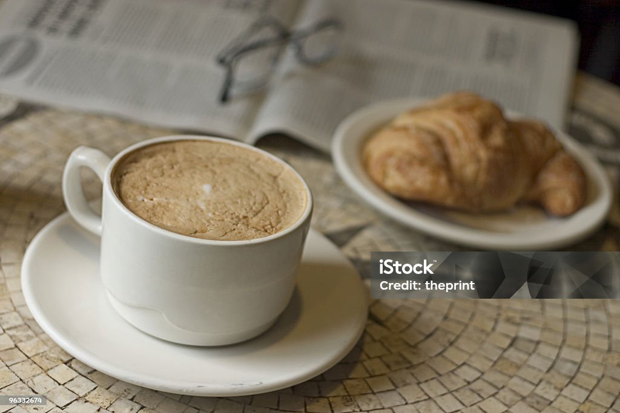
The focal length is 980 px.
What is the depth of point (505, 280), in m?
0.568
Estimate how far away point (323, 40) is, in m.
0.815
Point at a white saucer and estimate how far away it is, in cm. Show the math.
Pixel: (178, 364)
Edges: (26, 302), (356, 339)
Size in pixels = √((356 - 26)² + (339 - 302)²) = 332 px
Actual size ≈ 15.1 cm
Distance = focal length · actual size / size in pixels = 980 · 15.1 / 332 = 44.6 cm
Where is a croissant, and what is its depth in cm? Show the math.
Pixel: (473, 158)
Edges: (367, 142), (583, 177)
Size in pixels = √((583 - 367)² + (177 - 142)²) = 219 px
Actual size ≈ 14.0 cm
Distance = focal length · actual size / size in pixels = 980 · 14.0 / 219 = 62.6 cm
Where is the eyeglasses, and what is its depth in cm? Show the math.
Pixel: (270, 49)
Edges: (226, 69), (342, 26)
Size in pixels = √((342 - 226)² + (69 - 26)²) = 124 px
Actual size ≈ 10.0 cm
Distance = focal length · actual size / size in pixels = 980 · 10.0 / 124 = 79.0 cm
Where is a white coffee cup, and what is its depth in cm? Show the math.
Pixel: (185, 263)
Edges: (66, 205), (282, 309)
Size in pixels = √((282 - 66)² + (309 - 205)²) = 240 px
Actual size ≈ 10.4 cm
Distance = focal length · actual size / size in pixels = 980 · 10.4 / 240 = 42.5 cm
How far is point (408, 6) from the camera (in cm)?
87.9
